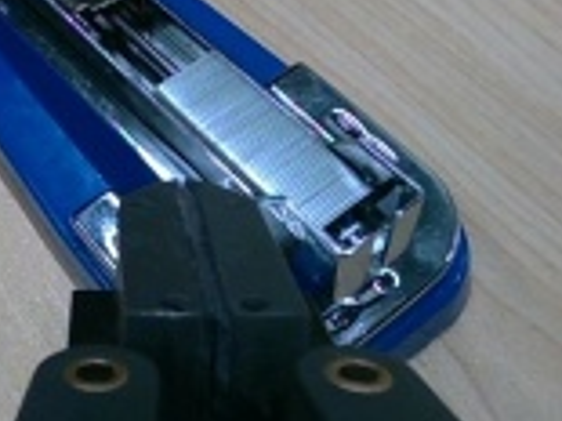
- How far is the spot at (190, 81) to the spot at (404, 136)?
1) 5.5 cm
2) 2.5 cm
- 1
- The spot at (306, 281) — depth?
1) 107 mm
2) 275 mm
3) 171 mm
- 1
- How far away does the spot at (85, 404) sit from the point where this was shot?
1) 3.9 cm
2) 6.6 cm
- 2
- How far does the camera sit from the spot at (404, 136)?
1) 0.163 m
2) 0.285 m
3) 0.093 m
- 1
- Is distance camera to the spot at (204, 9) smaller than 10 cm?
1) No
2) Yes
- 1
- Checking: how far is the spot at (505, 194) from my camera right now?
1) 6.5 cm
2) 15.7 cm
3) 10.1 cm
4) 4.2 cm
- 2
